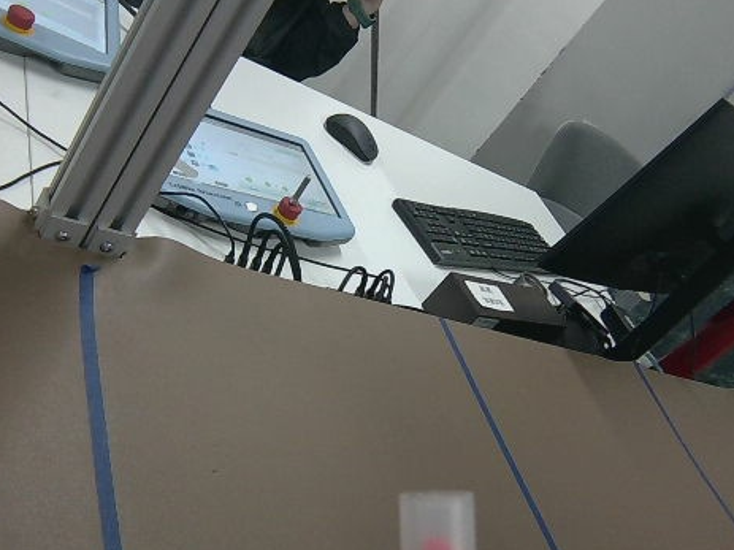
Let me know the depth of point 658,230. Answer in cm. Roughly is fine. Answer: 107
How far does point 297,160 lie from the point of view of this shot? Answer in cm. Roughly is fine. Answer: 106
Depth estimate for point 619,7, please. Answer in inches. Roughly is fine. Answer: 86
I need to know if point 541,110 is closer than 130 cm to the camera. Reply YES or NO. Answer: NO.
